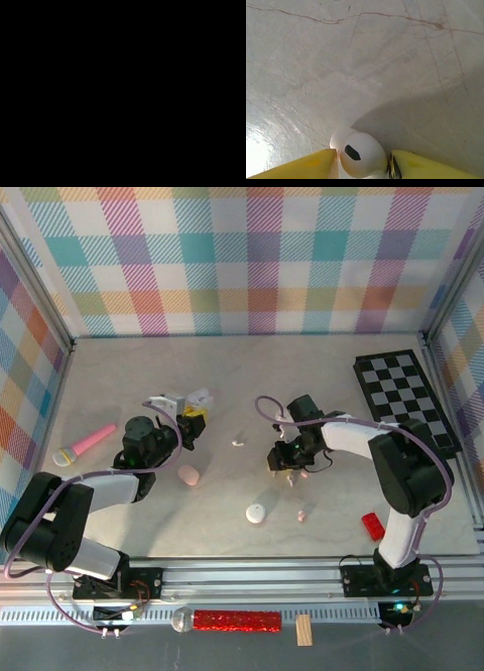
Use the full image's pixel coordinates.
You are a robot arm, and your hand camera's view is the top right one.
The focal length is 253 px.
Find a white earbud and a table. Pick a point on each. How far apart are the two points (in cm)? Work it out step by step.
White earbud: at (359, 158), depth ≈ 8.7 cm
Table: at (352, 9), depth ≈ 8.6 cm
Gap across the image ≈ 5.1 cm
Depth gap = 8.7 - 8.6 = 0.1 cm
Straight-line distance = sqrt(gap across the image^2 + depth gap^2) = sqrt(5.1^2 + 0.1^2) = 5.1 cm
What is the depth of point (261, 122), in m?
0.132
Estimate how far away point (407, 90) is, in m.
0.083
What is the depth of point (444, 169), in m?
0.073
